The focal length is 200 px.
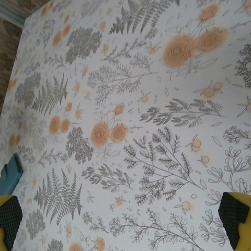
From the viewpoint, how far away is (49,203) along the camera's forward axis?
15.20 inches

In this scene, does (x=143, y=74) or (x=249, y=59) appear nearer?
(x=249, y=59)

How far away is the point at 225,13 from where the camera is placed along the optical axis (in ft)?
0.804

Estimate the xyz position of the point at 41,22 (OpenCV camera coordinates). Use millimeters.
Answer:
(-255, -314, 609)

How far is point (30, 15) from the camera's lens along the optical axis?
0.731 metres

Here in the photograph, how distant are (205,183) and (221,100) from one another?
0.092m

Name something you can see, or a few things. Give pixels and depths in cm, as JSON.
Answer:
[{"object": "card holder", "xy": [12, 173], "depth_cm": 48.7}]

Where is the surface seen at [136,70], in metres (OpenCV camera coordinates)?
(0.016, -0.085, 0.317)

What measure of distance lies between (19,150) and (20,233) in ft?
0.641

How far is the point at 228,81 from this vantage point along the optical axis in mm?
227

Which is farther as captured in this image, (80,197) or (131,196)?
(80,197)

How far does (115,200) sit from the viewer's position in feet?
0.945

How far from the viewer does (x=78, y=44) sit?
44.4 cm

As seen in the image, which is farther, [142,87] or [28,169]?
[28,169]

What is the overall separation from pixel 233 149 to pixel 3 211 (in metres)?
0.204

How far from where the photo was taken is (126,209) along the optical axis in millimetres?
273

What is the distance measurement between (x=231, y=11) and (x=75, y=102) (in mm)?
289

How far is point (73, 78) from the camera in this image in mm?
429
